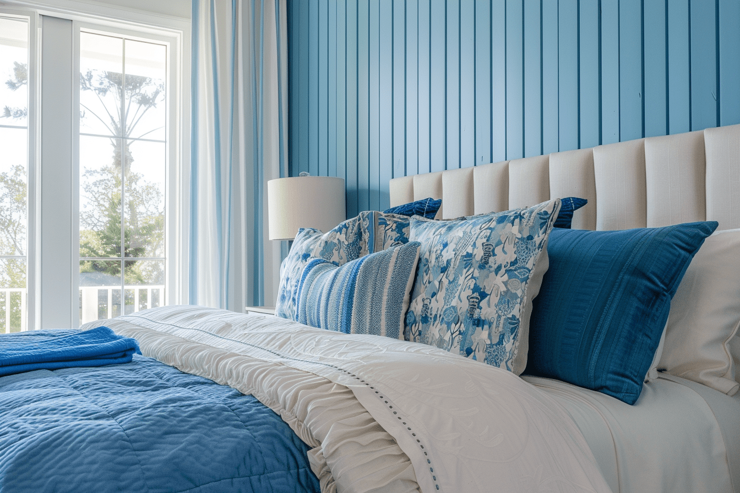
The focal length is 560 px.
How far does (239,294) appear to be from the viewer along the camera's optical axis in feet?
11.8

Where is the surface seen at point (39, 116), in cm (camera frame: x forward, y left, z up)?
(328, 193, 76)

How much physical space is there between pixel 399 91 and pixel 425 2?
0.41m

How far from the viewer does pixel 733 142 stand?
4.44 feet

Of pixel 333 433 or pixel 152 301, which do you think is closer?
pixel 333 433

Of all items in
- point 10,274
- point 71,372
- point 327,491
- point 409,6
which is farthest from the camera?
point 10,274

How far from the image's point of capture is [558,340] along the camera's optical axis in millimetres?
1212

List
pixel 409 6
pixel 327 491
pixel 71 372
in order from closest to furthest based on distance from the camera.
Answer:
pixel 327 491 → pixel 71 372 → pixel 409 6

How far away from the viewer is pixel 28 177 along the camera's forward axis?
327 cm

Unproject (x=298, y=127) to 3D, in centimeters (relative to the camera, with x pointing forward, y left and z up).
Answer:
(366, 47, 77)

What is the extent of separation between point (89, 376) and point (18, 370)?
0.68ft

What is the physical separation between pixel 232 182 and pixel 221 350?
2.50 meters

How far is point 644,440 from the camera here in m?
1.03

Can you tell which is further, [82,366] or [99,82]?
[99,82]

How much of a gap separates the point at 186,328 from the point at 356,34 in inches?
79.8

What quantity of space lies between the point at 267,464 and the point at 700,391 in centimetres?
92

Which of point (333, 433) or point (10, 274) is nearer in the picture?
point (333, 433)

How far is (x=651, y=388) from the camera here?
1.17 meters

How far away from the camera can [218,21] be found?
356 cm

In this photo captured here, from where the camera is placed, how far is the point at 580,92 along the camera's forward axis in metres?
1.84

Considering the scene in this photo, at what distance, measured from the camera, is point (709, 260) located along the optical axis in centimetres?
124

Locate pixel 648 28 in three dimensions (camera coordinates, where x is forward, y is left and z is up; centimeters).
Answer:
(164, -81, 64)

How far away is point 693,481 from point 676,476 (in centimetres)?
5
